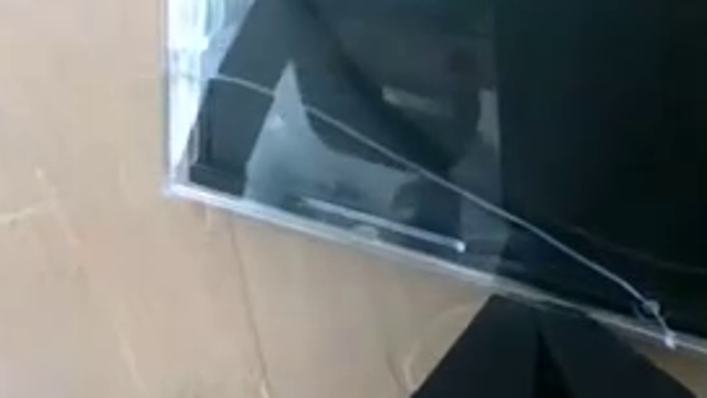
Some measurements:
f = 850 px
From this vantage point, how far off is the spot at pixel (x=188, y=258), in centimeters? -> Somewhere near 10.8 cm.
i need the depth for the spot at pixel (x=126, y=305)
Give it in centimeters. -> The depth is 11.0 cm.
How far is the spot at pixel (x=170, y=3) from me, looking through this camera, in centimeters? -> The camera is 10.9 cm from the spot at pixel (x=170, y=3).
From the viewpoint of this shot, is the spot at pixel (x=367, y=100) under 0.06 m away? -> no
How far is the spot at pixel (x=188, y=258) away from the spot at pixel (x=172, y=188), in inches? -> 0.4 in or so.
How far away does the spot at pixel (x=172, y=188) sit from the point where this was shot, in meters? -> 0.109 m.
